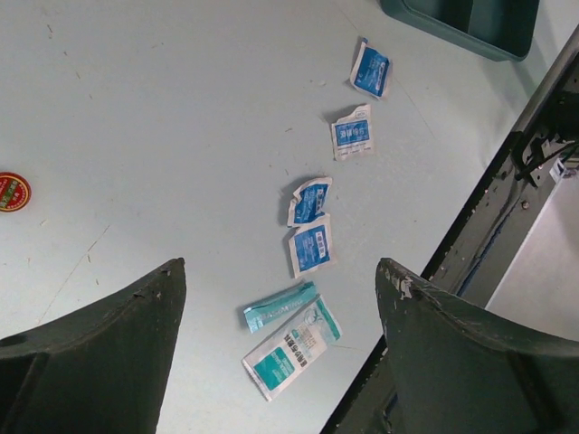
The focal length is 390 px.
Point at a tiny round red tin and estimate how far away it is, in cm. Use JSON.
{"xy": [7, 187], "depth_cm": 24.9}
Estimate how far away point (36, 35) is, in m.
0.249
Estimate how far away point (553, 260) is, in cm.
59.7
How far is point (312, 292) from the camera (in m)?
0.384
